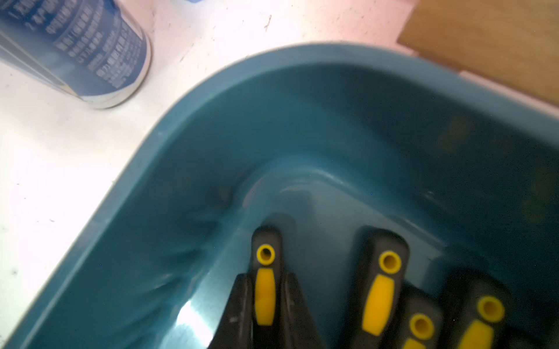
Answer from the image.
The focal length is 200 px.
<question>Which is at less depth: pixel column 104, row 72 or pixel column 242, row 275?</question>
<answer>Pixel column 242, row 275</answer>
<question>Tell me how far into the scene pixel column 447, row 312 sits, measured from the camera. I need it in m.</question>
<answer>0.080 m</answer>
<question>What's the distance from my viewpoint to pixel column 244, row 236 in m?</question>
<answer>0.104 m</answer>
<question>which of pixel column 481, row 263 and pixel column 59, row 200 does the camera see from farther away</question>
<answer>Pixel column 59, row 200</answer>
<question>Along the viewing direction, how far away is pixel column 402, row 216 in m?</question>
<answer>0.093 m</answer>
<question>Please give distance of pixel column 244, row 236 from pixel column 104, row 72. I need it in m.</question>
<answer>0.119 m</answer>
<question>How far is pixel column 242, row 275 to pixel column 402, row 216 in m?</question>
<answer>0.080 m</answer>
